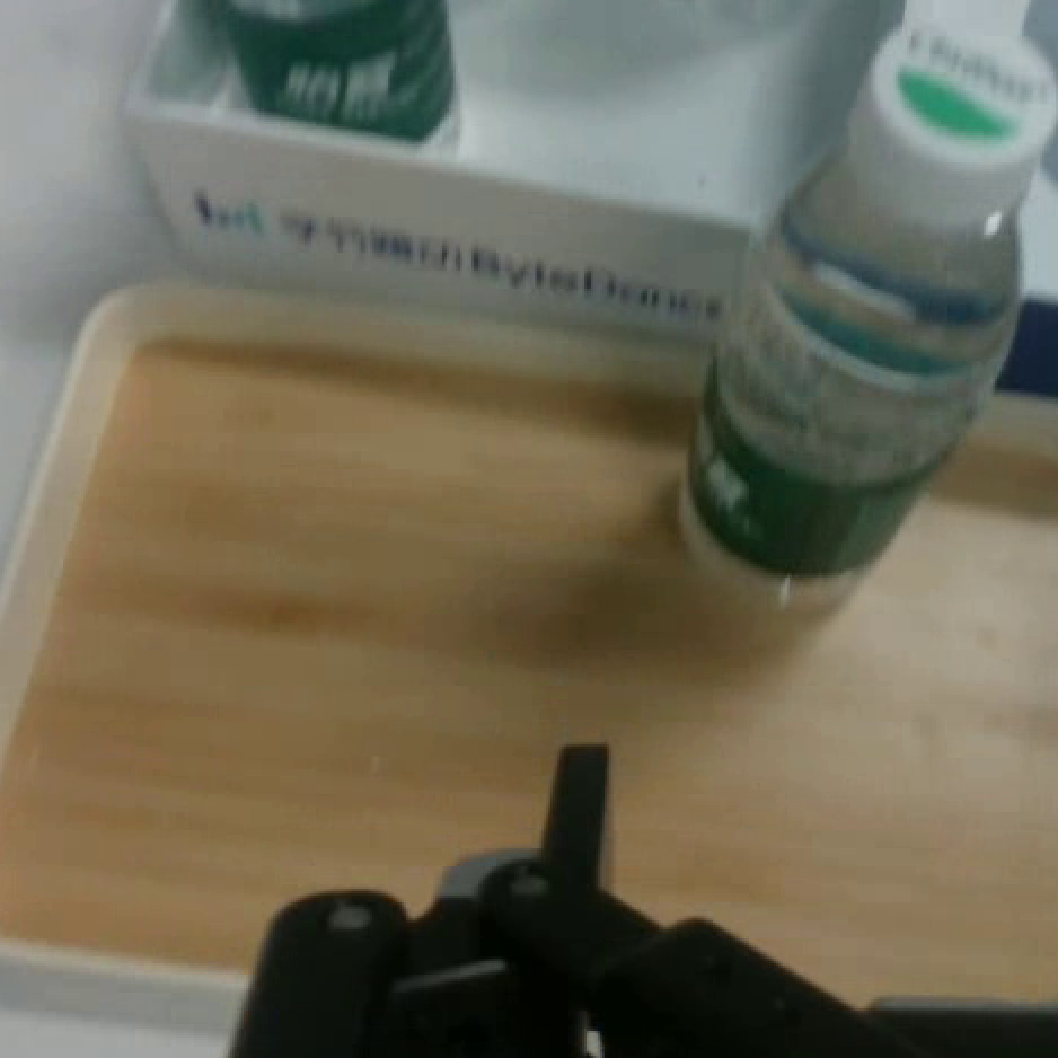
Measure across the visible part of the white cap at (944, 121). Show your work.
Actual span ≈ 3.1 cm
Endpoints: (865, 89), (1040, 160)
Span in pixels = √((1040 − 865)² + (160 − 89)²) = 189 px
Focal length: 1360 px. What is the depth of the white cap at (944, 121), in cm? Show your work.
Depth = focal length × actual span / span in pixels = 1360 × 3.1 / 189 = 22.3 cm
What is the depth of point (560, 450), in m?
0.402
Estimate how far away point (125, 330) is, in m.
0.395
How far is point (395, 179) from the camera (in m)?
0.353
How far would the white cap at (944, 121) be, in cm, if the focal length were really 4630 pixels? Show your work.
Depth = focal length × actual span / span in pixels = 4630 × 3.1 / 189 = 75.9 cm
